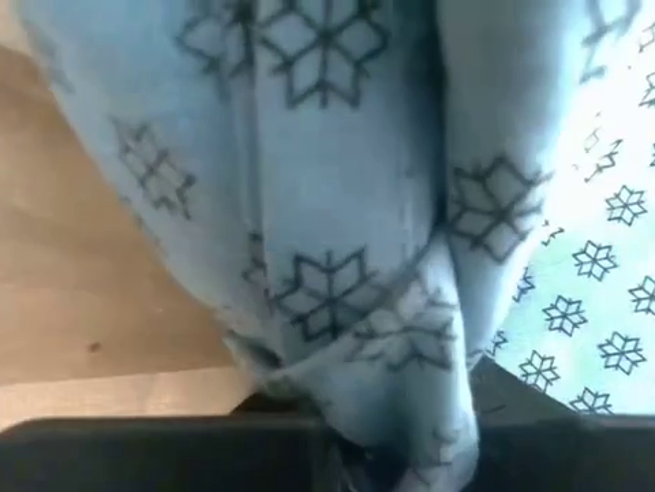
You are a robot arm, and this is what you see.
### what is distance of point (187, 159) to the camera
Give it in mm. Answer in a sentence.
In this image, the depth of point (187, 159) is roughly 62 mm.

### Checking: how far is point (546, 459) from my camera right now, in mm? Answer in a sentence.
Point (546, 459) has a depth from the camera of 44 mm.

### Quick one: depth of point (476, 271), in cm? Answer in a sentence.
The depth of point (476, 271) is 6.3 cm.

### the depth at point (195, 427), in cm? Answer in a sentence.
Point (195, 427) has a depth from the camera of 3.5 cm.

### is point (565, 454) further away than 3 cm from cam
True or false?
true

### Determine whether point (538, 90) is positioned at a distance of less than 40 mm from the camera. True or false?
false

